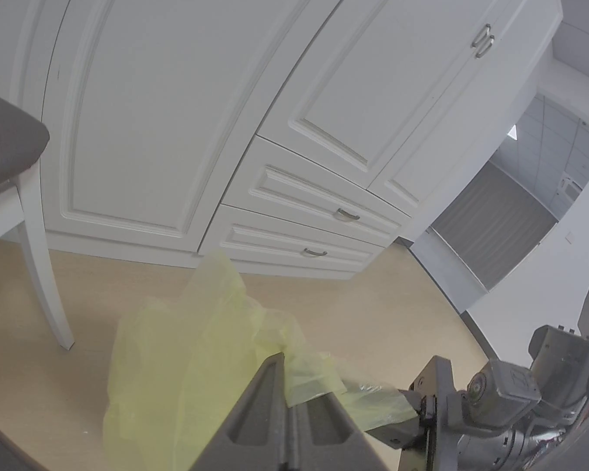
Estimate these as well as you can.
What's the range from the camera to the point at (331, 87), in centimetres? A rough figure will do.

42 centimetres

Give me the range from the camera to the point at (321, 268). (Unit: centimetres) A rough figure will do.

93 centimetres

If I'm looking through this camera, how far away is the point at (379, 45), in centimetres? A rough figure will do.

38 centimetres

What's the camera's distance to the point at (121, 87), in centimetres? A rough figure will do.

27 centimetres

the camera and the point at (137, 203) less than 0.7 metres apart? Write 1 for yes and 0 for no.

1

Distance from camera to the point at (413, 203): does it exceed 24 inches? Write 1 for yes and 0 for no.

1

